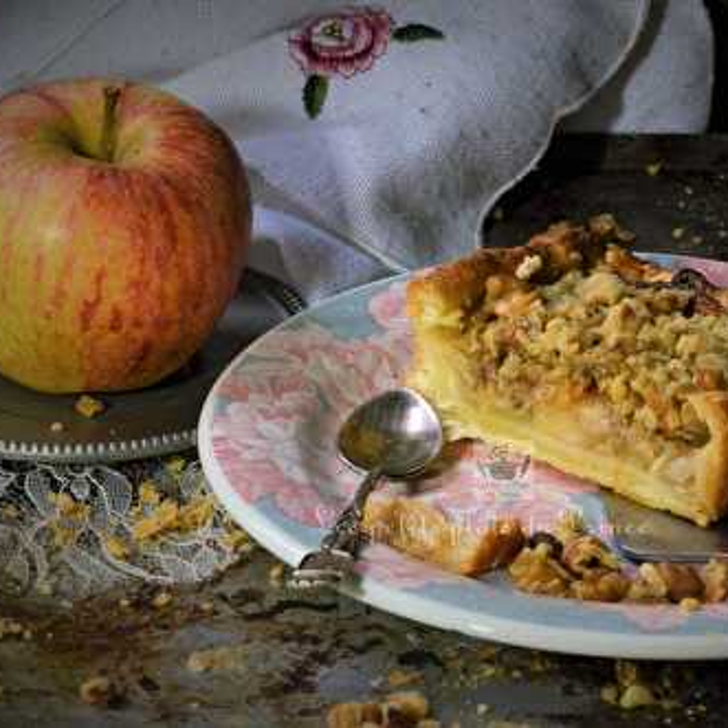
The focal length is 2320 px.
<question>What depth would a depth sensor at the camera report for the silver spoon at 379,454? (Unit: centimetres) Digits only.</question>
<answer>55.2</answer>
